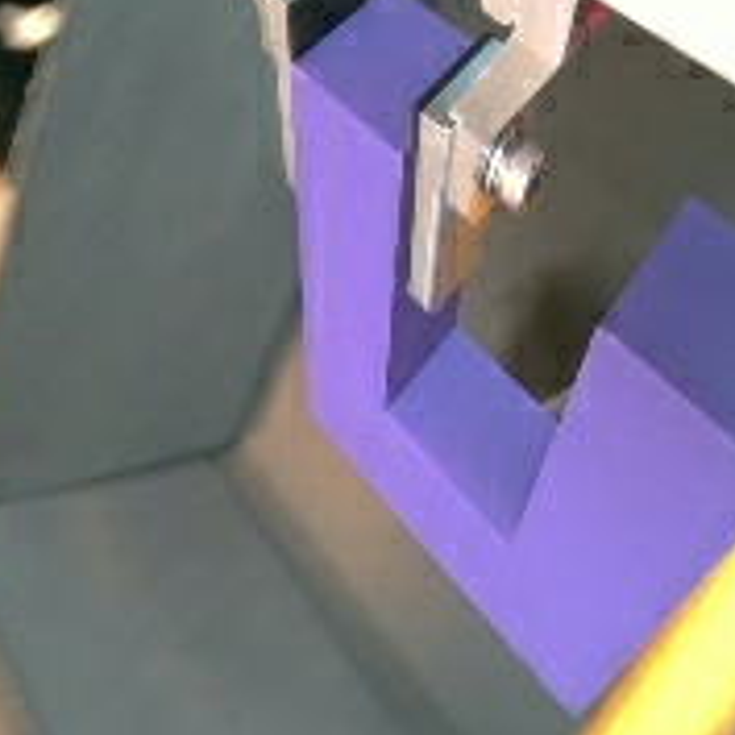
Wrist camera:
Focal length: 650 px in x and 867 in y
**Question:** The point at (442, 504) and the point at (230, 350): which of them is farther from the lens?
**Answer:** The farther one is the point at (230, 350).

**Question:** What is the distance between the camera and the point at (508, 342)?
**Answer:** Around 41.3 centimeters.

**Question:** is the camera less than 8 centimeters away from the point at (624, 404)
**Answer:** No

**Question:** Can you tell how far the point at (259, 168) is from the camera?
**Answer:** Around 45.5 centimeters.

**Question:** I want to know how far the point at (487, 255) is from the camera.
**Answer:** Approximately 42.5 centimeters.

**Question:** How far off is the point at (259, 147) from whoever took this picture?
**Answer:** It's about 45.0 centimeters away.

